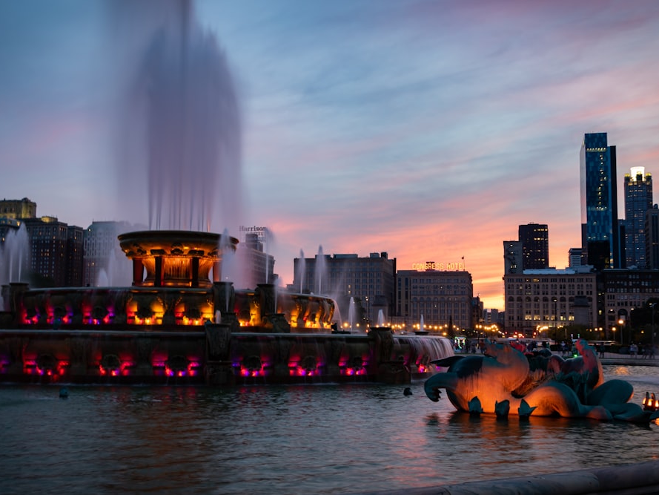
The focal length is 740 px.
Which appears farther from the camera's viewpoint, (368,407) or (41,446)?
(368,407)

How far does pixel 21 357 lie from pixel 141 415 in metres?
12.2

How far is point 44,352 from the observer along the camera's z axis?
28.9 metres

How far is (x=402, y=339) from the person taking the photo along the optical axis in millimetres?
33845

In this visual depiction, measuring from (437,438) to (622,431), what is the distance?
474 cm

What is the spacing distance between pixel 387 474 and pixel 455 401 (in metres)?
9.39

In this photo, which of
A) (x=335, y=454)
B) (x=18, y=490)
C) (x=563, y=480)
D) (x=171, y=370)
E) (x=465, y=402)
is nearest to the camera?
(x=563, y=480)

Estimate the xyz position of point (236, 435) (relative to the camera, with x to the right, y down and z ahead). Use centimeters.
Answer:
(-202, 410, 1608)

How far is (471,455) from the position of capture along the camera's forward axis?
13939 mm

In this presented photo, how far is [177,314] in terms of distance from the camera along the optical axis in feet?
112

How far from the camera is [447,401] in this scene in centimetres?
2445

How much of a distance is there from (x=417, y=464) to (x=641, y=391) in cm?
2029

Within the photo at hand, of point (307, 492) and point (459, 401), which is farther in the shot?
point (459, 401)

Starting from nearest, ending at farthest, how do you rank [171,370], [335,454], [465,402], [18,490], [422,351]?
[18,490] → [335,454] → [465,402] → [171,370] → [422,351]

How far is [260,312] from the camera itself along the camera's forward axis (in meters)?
35.3

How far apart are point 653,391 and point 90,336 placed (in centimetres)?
2269

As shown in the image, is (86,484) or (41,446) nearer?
(86,484)

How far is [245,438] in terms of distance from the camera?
615 inches

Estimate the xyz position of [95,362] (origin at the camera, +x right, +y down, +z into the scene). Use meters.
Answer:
(-9.12, 4.49, 28.67)

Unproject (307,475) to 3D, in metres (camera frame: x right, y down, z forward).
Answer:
(-0.36, 3.71, 12.02)

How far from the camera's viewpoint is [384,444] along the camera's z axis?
15.2 metres

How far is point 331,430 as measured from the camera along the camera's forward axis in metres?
17.2

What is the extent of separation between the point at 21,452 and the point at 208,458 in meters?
3.58
